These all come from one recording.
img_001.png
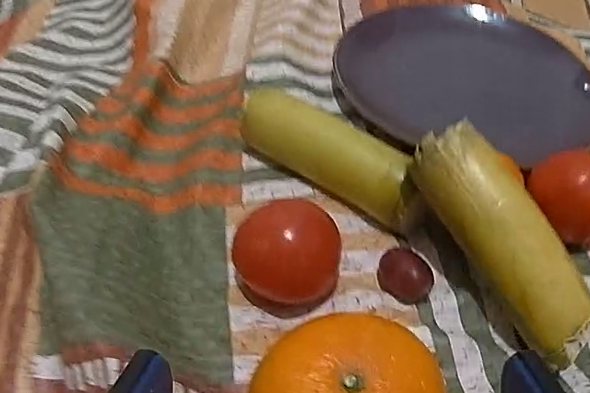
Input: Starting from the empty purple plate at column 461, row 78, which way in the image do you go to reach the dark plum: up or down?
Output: Down.
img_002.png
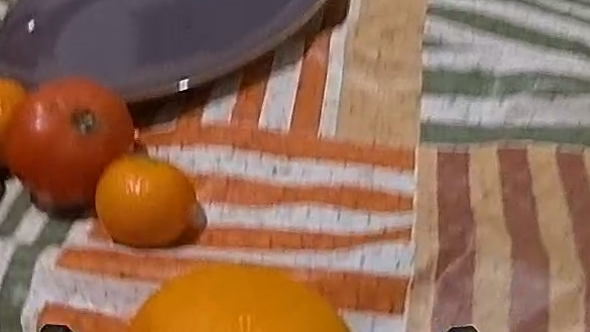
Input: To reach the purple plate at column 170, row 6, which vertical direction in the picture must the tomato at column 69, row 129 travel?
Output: Up.
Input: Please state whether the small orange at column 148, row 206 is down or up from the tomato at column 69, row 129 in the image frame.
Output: Down.
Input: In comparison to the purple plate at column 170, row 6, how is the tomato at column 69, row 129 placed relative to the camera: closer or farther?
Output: Closer.
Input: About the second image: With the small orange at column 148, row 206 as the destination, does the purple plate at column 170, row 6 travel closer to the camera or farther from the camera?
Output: Closer.
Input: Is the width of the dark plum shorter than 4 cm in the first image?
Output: Yep.
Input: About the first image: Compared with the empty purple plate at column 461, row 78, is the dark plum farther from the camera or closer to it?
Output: Closer.
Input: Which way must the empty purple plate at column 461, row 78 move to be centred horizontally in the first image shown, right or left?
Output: Left.
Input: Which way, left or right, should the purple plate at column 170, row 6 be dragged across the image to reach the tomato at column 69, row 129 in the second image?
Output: Left.
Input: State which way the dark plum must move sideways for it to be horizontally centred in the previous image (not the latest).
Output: Left.
